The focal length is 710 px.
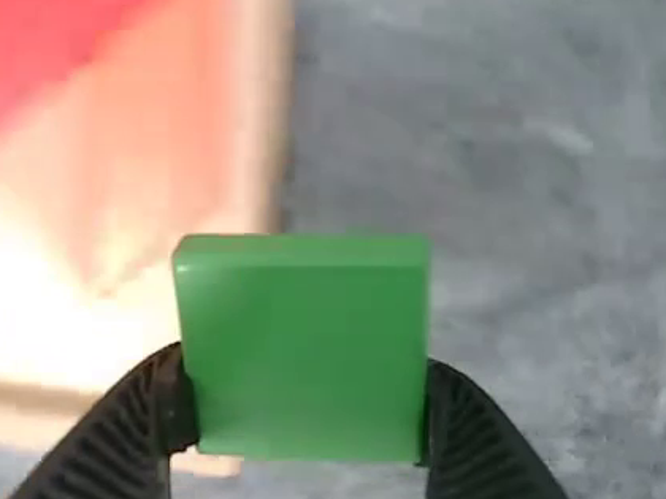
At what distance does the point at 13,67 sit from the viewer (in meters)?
0.14

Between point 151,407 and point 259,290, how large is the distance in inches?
0.93

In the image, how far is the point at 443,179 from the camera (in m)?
0.15

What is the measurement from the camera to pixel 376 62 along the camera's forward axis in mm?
142

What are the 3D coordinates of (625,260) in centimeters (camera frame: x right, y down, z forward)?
(6.3, 0.2, 15.3)

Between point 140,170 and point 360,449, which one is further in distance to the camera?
point 140,170

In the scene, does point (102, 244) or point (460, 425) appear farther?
point (102, 244)

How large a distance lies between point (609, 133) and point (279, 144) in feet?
0.22

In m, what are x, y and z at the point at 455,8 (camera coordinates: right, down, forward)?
(0.024, -0.046, 0.139)

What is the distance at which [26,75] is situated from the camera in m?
0.14

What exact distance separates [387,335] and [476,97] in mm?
59

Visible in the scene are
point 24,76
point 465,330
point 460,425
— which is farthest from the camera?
point 465,330

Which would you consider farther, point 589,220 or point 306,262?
point 589,220

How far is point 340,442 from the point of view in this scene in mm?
120

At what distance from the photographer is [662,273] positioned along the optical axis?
154 millimetres

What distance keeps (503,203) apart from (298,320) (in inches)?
2.39

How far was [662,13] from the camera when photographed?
0.452ft

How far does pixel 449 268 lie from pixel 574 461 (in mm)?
58

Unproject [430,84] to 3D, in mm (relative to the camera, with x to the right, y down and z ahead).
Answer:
(19, -33, 143)

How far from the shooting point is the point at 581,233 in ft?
0.50

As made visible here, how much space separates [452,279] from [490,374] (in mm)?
25

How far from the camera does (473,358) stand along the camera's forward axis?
0.531 ft

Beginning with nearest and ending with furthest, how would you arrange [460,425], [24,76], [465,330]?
[460,425] → [24,76] → [465,330]
